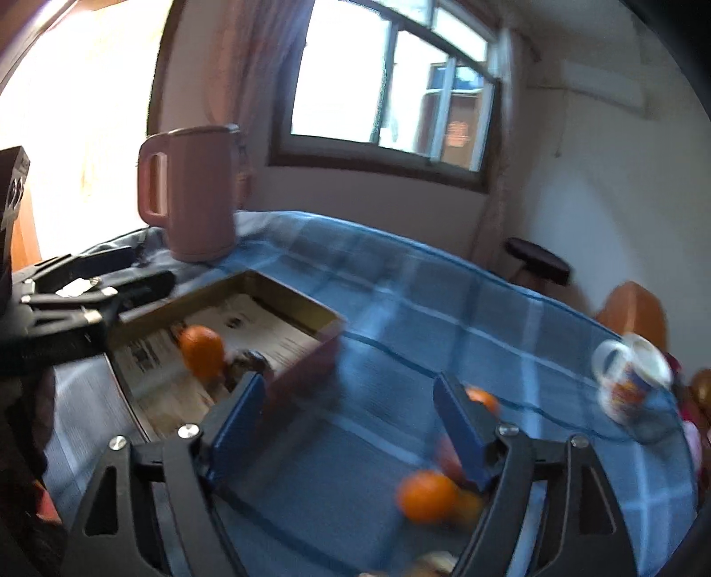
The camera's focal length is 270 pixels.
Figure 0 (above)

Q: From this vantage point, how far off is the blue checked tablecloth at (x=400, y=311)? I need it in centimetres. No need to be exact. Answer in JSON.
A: {"result_cm": 35}
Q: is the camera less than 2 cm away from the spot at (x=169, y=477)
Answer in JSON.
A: {"result": false}
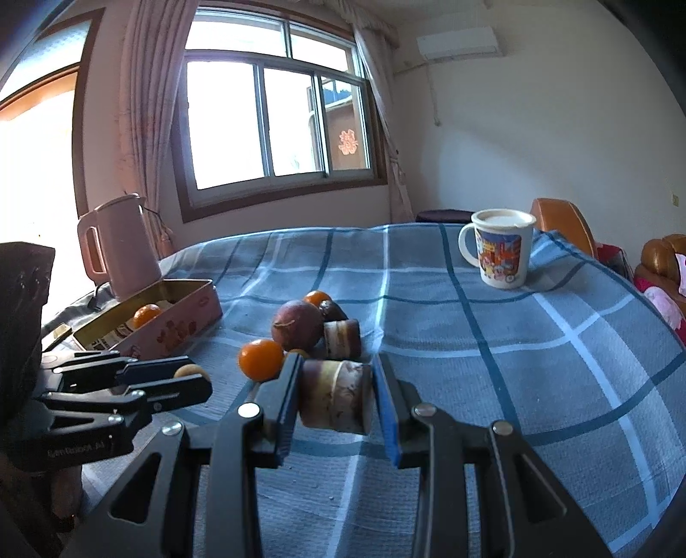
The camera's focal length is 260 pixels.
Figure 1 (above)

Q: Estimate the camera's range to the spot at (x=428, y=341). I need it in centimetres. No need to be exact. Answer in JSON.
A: {"result_cm": 24}
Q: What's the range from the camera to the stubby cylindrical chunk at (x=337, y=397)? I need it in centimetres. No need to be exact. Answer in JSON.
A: {"result_cm": 10}
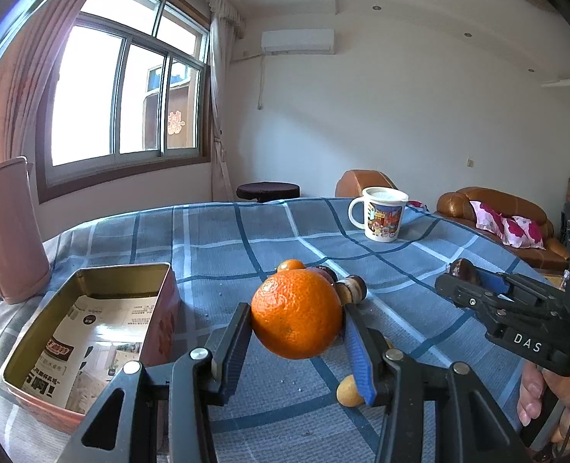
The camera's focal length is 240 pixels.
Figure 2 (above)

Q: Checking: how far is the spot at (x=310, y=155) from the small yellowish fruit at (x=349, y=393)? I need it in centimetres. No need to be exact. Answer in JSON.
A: {"result_cm": 257}
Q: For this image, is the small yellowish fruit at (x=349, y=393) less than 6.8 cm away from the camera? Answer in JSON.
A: {"result": false}
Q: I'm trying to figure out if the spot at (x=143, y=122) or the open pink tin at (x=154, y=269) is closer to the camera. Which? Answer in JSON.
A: {"result": "open pink tin at (x=154, y=269)"}
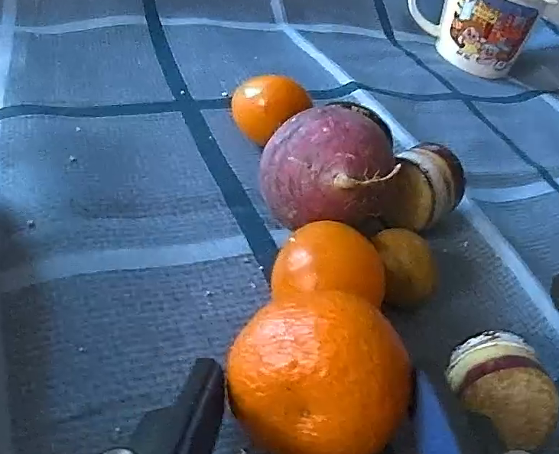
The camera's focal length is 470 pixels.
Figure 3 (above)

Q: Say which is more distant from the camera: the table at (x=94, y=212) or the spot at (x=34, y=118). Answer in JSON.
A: {"result": "spot at (x=34, y=118)"}
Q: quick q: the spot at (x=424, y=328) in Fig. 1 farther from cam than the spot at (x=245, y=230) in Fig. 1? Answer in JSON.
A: {"result": false}
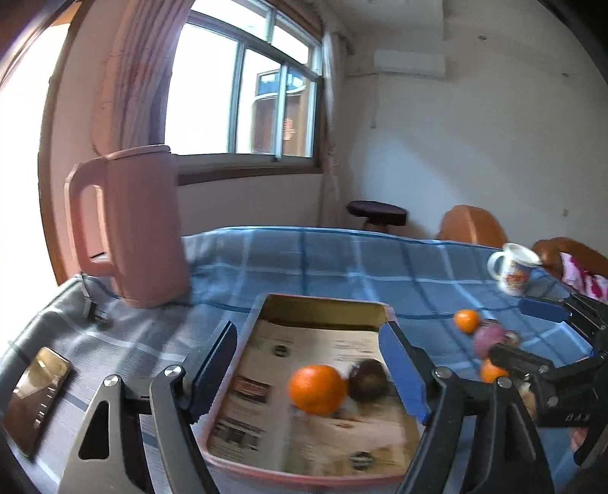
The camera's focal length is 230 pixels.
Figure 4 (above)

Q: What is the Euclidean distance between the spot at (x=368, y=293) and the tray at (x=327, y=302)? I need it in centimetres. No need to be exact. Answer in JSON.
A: {"result_cm": 12}
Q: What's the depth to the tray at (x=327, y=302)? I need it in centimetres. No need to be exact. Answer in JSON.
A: {"result_cm": 27}
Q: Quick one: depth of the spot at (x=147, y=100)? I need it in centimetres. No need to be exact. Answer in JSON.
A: {"result_cm": 59}
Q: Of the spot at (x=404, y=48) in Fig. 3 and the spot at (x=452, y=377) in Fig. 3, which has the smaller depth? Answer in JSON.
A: {"result": "spot at (x=452, y=377) in Fig. 3"}
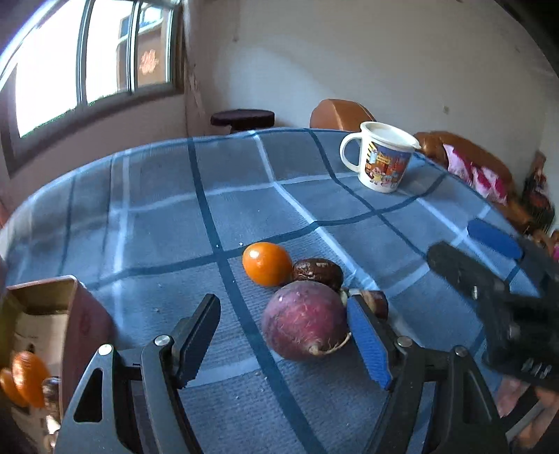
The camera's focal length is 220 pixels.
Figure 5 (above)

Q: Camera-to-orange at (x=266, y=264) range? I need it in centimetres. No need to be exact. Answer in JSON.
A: {"result_cm": 16}
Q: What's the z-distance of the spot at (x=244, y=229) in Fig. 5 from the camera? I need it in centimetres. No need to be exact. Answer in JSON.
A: {"result_cm": 22}
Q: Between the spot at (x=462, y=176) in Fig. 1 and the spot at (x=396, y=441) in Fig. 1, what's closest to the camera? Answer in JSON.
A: {"result": "spot at (x=396, y=441) in Fig. 1"}
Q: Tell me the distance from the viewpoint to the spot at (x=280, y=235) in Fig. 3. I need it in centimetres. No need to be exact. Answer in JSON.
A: {"result_cm": 18}
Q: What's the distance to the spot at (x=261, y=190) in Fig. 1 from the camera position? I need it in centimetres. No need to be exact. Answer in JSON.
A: {"result_cm": 148}
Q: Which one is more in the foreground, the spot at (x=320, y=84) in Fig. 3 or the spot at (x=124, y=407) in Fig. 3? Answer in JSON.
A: {"result": "spot at (x=124, y=407) in Fig. 3"}
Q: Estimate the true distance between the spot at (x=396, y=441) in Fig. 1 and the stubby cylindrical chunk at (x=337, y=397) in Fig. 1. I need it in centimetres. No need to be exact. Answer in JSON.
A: {"result_cm": 4}
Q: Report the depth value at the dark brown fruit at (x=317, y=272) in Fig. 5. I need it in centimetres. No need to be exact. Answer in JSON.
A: {"result_cm": 14}
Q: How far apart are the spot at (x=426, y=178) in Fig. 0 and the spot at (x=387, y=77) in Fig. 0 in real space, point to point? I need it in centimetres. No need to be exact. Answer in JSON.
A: {"result_cm": 71}
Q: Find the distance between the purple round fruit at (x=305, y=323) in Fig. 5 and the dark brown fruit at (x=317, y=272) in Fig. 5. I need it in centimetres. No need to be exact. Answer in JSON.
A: {"result_cm": 5}
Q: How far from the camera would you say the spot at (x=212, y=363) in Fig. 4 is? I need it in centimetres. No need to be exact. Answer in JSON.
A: {"result_cm": 8}
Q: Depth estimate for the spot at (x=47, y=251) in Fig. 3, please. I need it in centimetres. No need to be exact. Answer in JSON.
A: {"result_cm": 15}
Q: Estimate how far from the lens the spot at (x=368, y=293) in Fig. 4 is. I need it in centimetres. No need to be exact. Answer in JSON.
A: {"result_cm": 36}
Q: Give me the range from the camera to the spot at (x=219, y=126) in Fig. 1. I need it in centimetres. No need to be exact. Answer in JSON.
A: {"result_cm": 122}
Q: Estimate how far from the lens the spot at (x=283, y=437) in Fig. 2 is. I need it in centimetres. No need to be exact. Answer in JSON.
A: {"result_cm": 11}
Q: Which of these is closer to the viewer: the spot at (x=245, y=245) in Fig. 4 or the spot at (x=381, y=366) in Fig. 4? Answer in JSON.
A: {"result": "spot at (x=381, y=366) in Fig. 4"}
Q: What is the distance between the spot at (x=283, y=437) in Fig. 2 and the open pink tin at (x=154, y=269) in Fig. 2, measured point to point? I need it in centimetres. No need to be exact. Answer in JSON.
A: {"result_cm": 22}
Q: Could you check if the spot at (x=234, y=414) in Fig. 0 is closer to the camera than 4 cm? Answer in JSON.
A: {"result": false}
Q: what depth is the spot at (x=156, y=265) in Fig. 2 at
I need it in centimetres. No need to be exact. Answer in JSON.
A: {"result_cm": 24}
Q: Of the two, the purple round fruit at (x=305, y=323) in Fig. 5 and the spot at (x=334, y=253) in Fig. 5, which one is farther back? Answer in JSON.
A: {"result": "spot at (x=334, y=253) in Fig. 5"}
